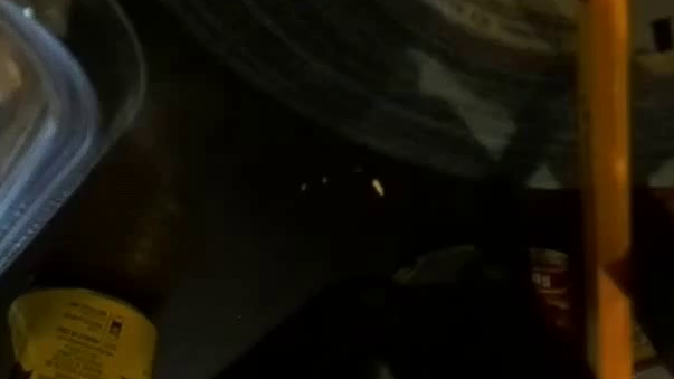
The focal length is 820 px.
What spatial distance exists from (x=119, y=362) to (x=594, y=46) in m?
0.239

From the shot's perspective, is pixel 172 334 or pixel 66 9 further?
pixel 172 334

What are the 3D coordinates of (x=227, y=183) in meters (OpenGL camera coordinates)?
(-0.034, 0.002, -0.263)

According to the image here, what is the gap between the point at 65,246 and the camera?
307 millimetres

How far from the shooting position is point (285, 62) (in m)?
0.145

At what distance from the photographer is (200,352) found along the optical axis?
0.368 m

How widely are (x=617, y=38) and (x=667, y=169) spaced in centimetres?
4.1

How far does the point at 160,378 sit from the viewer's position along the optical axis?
39.7cm

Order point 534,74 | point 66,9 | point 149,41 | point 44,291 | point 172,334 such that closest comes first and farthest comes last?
point 66,9
point 534,74
point 149,41
point 44,291
point 172,334

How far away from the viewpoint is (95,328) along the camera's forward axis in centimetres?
31.4

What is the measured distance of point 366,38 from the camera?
0.138m

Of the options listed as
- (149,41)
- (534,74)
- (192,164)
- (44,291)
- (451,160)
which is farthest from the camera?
(44,291)

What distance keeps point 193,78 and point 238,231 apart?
0.074 meters

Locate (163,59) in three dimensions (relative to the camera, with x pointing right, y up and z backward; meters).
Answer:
(-0.045, 0.034, -0.221)

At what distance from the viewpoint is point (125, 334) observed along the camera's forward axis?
321 mm

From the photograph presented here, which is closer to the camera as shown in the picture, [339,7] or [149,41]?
[339,7]

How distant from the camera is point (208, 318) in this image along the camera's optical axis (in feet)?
1.112

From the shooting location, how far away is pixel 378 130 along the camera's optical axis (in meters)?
0.157

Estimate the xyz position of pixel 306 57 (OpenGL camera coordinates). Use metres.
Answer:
(-0.005, 0.023, -0.144)

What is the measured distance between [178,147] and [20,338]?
0.110m

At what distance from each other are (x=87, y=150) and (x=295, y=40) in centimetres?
3.8

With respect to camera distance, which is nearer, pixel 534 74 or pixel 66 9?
pixel 66 9

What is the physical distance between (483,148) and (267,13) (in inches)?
1.94
